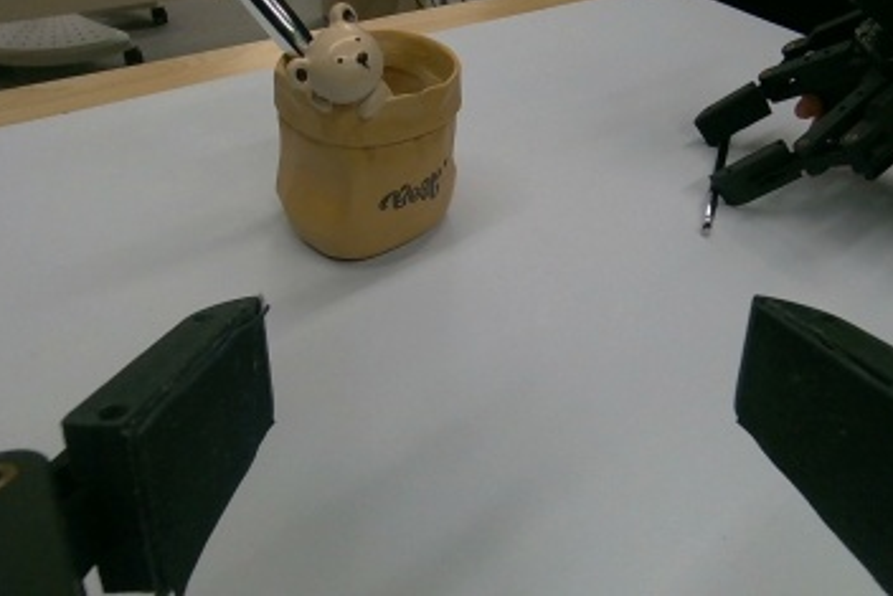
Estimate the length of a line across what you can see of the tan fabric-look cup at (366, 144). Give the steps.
Physical size ≈ 7.3 cm
Edge pixels: (282, 144), (452, 144)
Size in pixels = 452 - 282 = 170 px
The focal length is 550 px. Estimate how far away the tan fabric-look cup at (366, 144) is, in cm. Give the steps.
Depth = focal length × physical size / size in pixels = 550 × 7.3 / 170 = 23.6 cm
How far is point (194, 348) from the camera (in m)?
0.076
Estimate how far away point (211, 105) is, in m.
0.348
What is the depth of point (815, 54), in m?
0.309
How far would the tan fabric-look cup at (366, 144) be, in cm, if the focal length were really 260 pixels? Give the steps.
Depth = focal length × physical size / size in pixels = 260 × 7.3 / 170 = 11.2 cm
